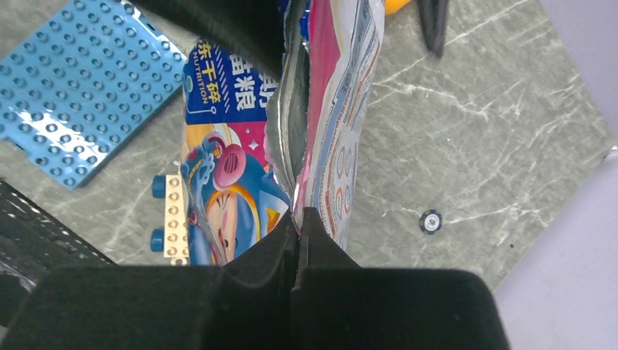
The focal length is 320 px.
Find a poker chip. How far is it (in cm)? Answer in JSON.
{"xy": [430, 222], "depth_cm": 49.0}
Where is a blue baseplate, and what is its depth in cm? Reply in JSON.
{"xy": [91, 76], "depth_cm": 32.9}
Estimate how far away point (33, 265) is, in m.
0.35
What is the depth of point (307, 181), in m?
0.14
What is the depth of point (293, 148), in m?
0.13
